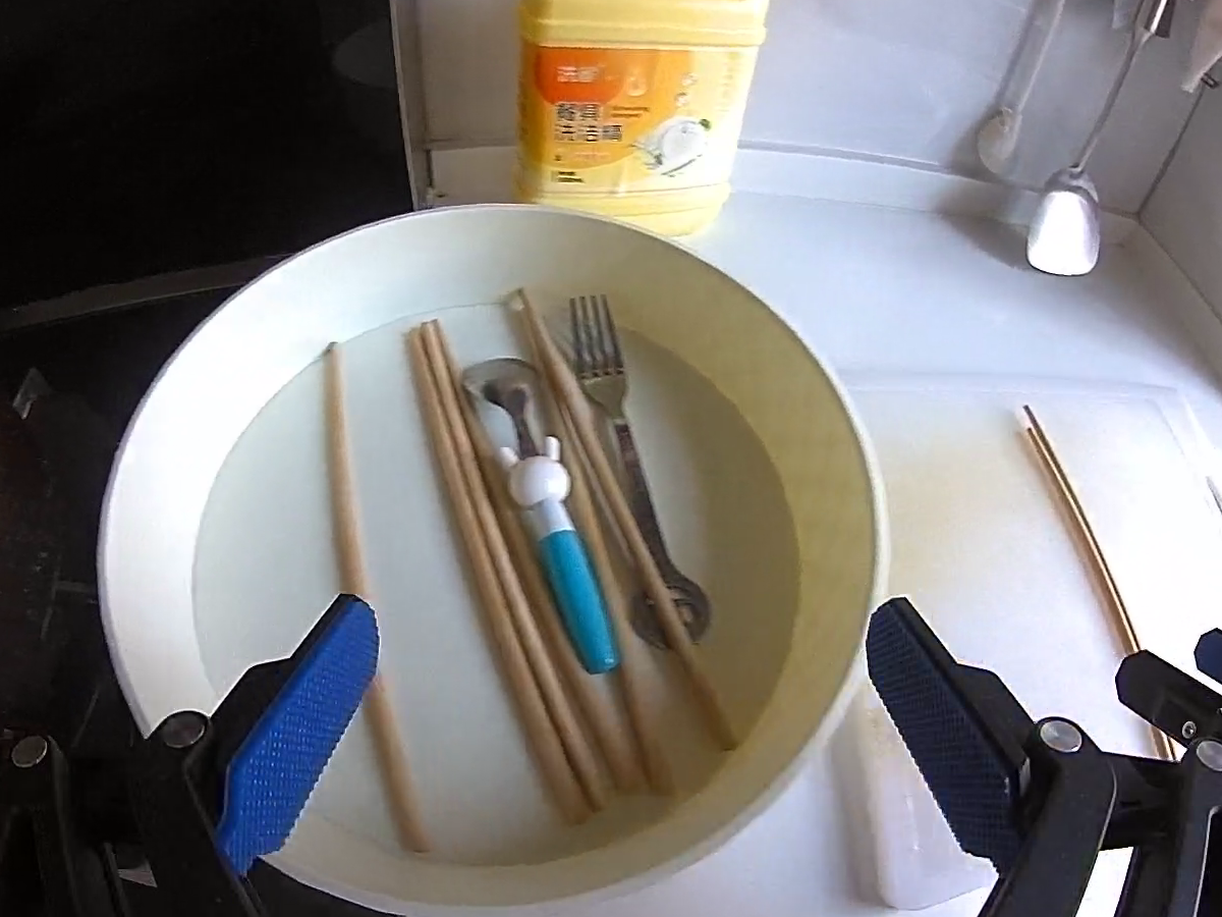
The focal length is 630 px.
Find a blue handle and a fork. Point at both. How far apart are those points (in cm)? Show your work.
Blue handle: pixel (563, 553), depth: about 22.3 cm
Fork: pixel (598, 356), depth: about 29.4 cm
Offset across the image: about 8.0 cm
Depth offset = 29.4 - 22.3 = 7.1 cm
Straight-line distance = sqrt(offset across the image^2 + depth offset^2) = sqrt(8.0^2 + 7.1^2) = 10.7 cm
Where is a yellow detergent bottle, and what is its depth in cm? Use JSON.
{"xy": [636, 52], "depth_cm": 28.3}
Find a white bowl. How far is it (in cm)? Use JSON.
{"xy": [218, 557], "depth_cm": 21.8}
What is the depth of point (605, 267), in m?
0.293
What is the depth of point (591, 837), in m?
0.176
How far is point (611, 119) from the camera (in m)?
0.314
